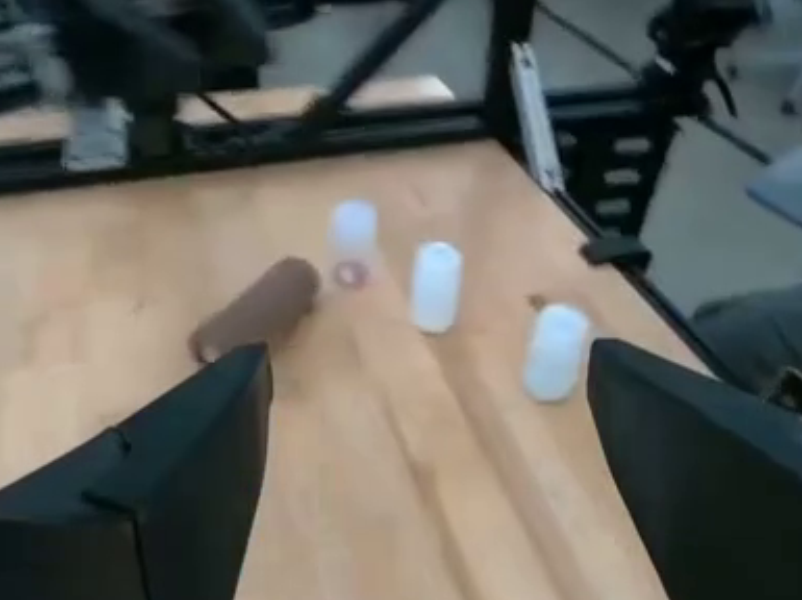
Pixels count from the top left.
The white bottle located at (557, 348) on the left side of the tool? Write 1 for yes and 0 for no. 0
How much distance separates the camera from the white bottle located at (557, 348)? I need it in inches. About 16.6 inches
